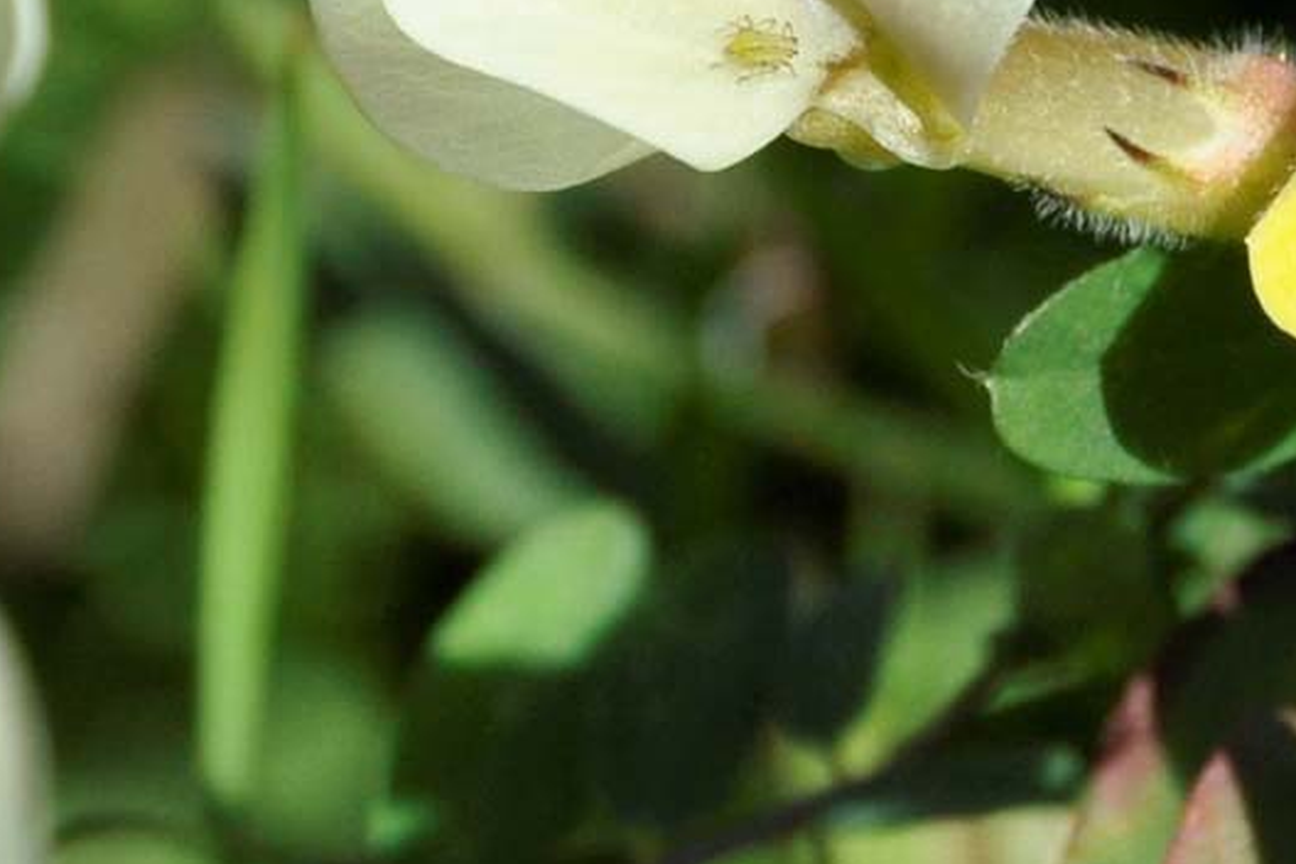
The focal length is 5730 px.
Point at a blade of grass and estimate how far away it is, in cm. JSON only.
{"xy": [251, 460], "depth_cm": 20.6}
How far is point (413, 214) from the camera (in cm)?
27.9
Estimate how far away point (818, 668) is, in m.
0.189
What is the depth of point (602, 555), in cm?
19.7
